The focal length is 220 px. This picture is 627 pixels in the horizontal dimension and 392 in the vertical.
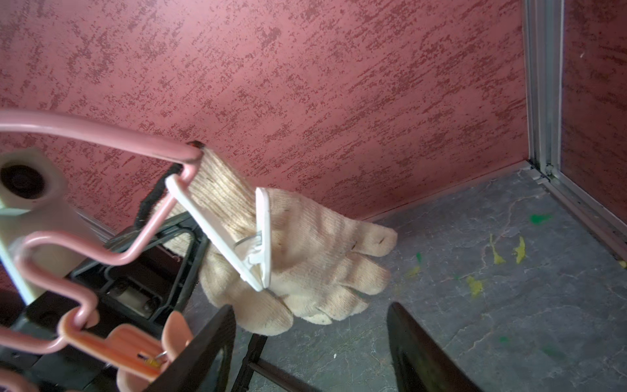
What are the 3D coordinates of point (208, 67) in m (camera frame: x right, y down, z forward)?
(-0.191, -0.218, 0.413)

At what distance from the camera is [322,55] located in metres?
0.389

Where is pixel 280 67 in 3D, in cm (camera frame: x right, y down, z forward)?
(-5.5, -21.3, 40.5)

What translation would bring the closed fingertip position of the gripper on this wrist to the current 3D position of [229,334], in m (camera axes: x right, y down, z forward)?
(-0.033, 0.004, -0.006)

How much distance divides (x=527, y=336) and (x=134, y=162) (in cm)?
84.7

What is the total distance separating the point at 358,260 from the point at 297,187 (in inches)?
15.59

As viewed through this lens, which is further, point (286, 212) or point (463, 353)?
point (463, 353)

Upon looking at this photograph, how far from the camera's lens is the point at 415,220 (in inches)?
20.68

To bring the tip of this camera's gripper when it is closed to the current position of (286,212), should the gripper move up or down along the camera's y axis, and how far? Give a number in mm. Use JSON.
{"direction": "up", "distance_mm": 37}

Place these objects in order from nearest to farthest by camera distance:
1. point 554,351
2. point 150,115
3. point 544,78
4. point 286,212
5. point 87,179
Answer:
point 286,212
point 554,351
point 544,78
point 150,115
point 87,179

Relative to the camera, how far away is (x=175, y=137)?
1.676ft

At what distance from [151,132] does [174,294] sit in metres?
0.496

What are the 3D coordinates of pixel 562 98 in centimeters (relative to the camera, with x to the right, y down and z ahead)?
(43.5, -14.9, 37.7)

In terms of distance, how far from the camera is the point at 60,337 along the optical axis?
0.112 m

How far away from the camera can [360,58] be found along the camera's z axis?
389mm

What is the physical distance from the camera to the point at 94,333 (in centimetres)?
12.6

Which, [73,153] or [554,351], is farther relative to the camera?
[73,153]

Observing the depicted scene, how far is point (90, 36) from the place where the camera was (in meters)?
0.394

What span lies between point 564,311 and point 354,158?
39.6 centimetres

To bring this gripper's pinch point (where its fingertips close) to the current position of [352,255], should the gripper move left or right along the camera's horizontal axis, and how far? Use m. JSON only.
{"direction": "right", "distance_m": 0.037}

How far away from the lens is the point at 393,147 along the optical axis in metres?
0.489

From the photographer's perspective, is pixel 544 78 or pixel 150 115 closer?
pixel 544 78

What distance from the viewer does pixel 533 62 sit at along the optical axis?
0.367 meters

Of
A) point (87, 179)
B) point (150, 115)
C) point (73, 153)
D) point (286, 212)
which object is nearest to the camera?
point (286, 212)

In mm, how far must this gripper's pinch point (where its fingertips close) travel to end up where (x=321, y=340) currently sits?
449

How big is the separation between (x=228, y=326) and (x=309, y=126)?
42.3 cm

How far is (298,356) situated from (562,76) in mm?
681
